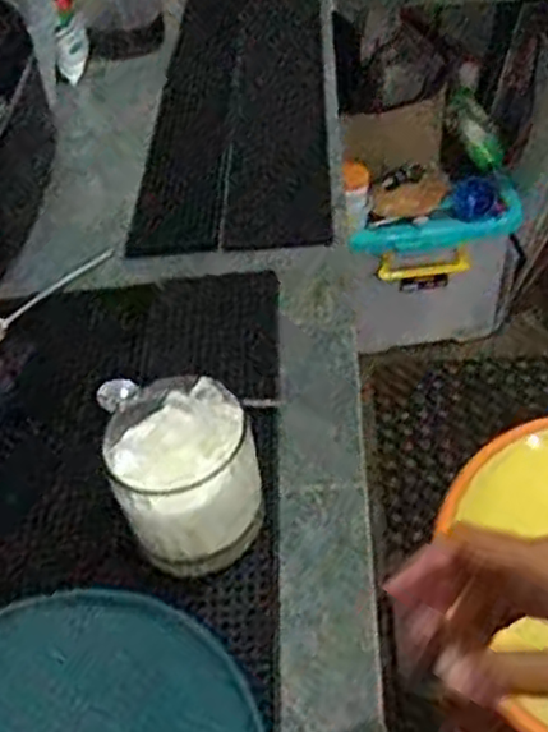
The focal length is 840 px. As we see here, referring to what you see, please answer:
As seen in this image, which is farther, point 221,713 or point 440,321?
point 440,321

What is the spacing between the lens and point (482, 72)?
1.589m

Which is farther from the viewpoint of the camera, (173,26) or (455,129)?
(455,129)

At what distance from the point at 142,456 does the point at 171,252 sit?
296mm

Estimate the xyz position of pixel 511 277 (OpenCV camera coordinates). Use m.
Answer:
(0.522, -0.190, 1.799)

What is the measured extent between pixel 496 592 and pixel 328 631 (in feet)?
0.466

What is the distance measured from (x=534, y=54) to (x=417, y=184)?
35.8 centimetres

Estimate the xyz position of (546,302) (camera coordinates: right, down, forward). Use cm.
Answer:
(60.7, -13.8, 182.3)

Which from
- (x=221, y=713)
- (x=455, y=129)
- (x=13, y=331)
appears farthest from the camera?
(x=455, y=129)

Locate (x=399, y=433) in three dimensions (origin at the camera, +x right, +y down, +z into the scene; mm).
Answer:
(264, 138, 1782)

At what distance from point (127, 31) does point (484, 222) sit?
94.2 centimetres

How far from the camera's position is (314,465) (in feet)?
1.979

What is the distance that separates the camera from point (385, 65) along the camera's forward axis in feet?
5.522

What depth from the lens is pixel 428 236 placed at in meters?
1.722

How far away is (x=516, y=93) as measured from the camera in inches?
62.84

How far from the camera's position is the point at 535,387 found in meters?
1.886

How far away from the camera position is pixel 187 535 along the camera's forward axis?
52.5 centimetres

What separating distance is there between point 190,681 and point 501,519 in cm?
36.6

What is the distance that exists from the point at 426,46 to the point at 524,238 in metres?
0.464

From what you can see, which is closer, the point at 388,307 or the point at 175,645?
the point at 175,645

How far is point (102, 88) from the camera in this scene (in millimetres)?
1010

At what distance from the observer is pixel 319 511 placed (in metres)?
0.580

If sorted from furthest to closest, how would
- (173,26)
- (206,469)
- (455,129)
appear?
1. (455,129)
2. (173,26)
3. (206,469)
